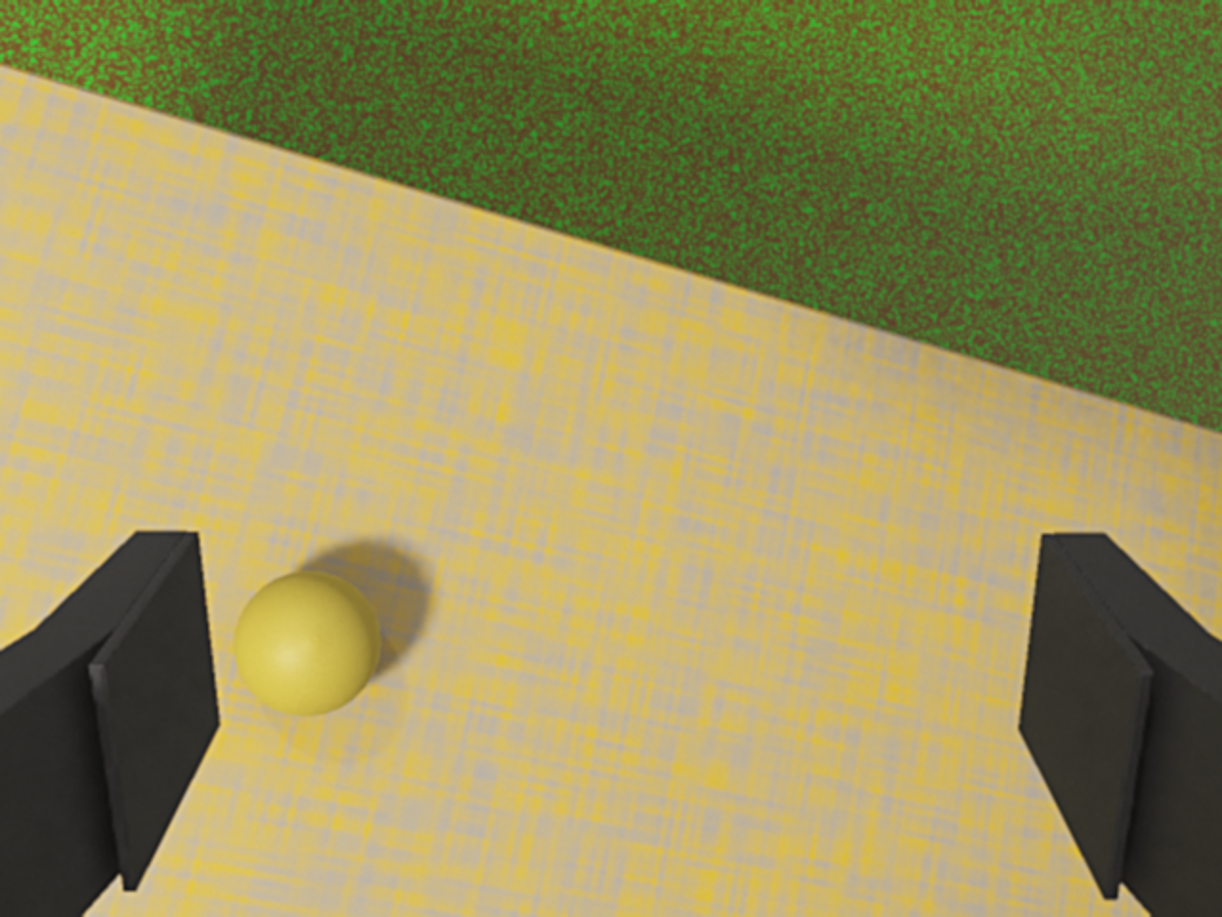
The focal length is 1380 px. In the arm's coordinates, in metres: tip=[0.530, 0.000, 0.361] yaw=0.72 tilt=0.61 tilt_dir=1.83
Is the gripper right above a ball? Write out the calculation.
Ball: pixel (306, 644)
Going straight down, the gripper lands at: (348, 677)
Offset right in the image ~ -0.012 m
Offset up in the image ~ 0.009 m
Image right, in the arm's axes = (cos(yaw), sin(yaw)) = (cos(0.72), sin(0.72)) = (0.752, 0.659)
Image up, in the arm's axes = (-sin(yaw), cos(yaw)) = (-0.659, 0.752)
Move = offset right * image right + offset up * image up = -0.012 * (0.752, 0.659) + 0.009 * (-0.659, 0.752) = (-0.015, -0.001) m
Goal = tip + move = (0.530, 0.000) + (-0.015, -0.001) = (0.515, -0.001) m
Length of the move = sqrt((-0.015)**2 + (-0.001)**2) = 0.015 m
Lined up (within 0.02 m)? 0.015 < 0.02, so yes
